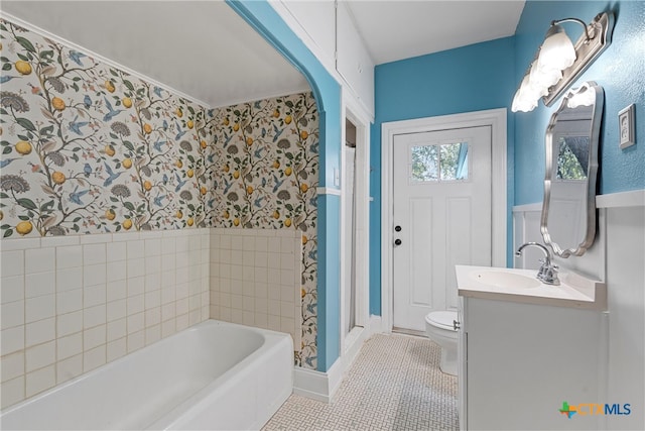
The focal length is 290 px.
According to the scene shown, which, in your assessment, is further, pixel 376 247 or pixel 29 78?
pixel 376 247

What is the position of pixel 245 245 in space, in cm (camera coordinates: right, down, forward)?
(-57, 22, 211)

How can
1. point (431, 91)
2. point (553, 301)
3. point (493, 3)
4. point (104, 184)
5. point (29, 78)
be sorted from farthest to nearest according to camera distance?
point (431, 91)
point (493, 3)
point (104, 184)
point (29, 78)
point (553, 301)

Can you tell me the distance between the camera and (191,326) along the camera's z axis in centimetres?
206

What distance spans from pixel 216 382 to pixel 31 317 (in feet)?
2.81

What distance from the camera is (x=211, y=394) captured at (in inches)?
49.7

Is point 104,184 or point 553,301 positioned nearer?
point 553,301

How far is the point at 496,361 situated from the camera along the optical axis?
1137 millimetres

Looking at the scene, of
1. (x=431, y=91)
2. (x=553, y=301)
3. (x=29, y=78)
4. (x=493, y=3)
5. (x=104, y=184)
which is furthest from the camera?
(x=431, y=91)

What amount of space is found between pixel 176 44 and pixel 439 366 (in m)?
2.69

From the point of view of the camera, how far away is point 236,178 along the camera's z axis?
2154 mm

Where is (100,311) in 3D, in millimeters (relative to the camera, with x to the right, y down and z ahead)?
(-1185, 511, 1524)

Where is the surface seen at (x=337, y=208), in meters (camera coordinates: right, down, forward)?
(0.10, -0.05, 2.00)

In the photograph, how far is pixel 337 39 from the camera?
1936 millimetres

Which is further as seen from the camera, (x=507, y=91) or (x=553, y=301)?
(x=507, y=91)

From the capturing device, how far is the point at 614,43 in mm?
992

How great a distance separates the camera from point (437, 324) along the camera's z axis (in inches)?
79.5

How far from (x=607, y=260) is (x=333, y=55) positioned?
5.78 feet

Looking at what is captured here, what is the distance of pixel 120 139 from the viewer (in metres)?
1.66

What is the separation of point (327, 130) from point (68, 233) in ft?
4.91

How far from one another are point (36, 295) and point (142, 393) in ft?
2.57

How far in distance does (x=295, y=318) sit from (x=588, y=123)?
182cm

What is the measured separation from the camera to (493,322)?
1148 mm
